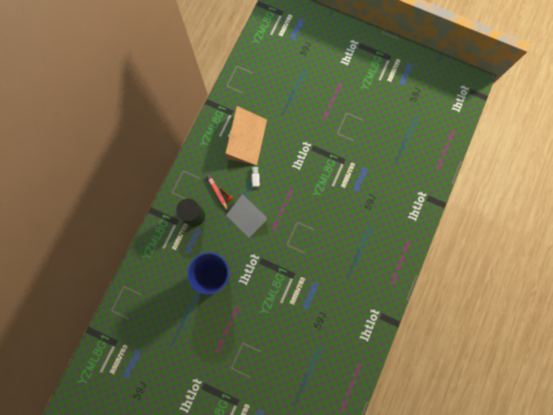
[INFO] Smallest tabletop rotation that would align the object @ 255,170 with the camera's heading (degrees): 5
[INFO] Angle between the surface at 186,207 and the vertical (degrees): 90
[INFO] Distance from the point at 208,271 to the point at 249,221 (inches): 5.1
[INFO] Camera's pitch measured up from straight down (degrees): 11
